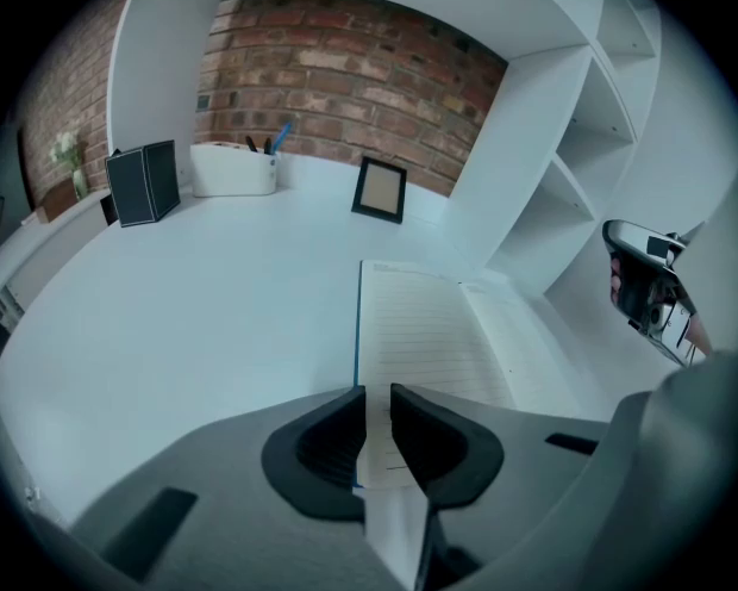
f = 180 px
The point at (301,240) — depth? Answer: Estimated at 23.6 cm.
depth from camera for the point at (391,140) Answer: Its depth is about 37.9 cm.
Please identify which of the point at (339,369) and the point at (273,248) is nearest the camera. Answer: The point at (339,369), I think.
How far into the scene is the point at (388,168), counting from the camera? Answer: Approximately 37.3 cm.
